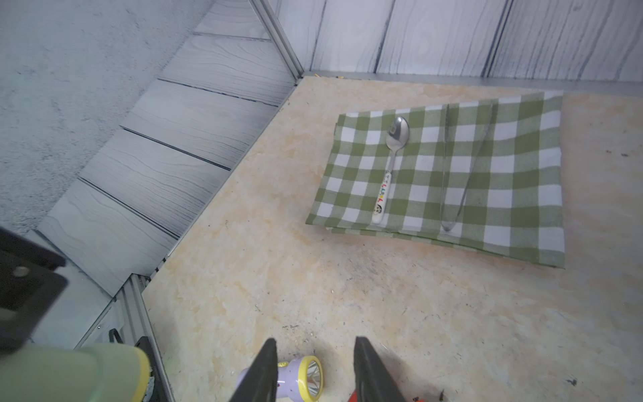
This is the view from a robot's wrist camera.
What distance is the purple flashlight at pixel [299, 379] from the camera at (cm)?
Approximately 26.7 cm.
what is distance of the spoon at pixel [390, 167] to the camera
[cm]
Approximately 35.9 cm.
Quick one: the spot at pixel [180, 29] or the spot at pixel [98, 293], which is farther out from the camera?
The spot at pixel [98, 293].
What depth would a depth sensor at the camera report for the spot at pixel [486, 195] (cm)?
Approximately 28.4 cm.
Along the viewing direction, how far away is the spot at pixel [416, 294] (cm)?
Approximately 28.4 cm.
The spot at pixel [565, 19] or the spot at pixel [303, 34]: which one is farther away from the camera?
The spot at pixel [303, 34].
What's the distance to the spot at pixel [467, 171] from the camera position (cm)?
Approximately 30.6 cm.
